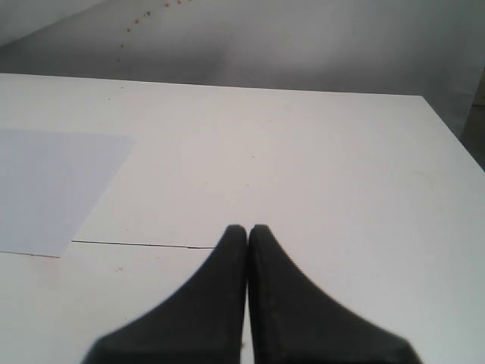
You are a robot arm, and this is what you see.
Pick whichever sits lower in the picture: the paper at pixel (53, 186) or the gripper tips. the gripper tips
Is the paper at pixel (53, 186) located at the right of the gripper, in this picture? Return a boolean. false
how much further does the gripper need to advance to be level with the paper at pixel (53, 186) around 28.3 centimeters
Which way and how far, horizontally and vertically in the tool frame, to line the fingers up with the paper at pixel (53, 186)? 20.6 centimeters left, 9.2 centimeters down
